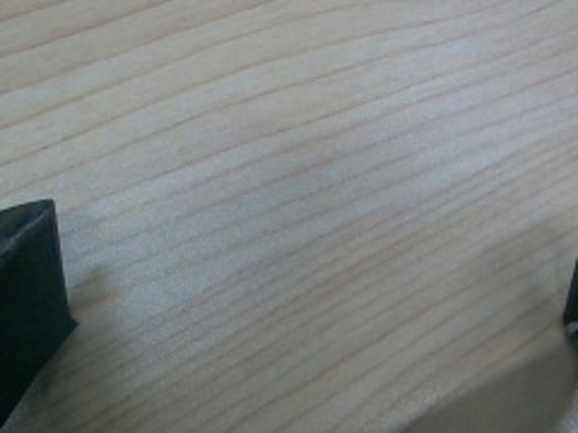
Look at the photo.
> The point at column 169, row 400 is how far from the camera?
11.3 cm.
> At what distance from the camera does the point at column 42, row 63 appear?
13.4 cm.
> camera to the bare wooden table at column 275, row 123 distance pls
13.5 cm.
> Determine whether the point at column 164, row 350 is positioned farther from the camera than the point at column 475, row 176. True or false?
False.
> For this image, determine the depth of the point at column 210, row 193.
12.8 cm.
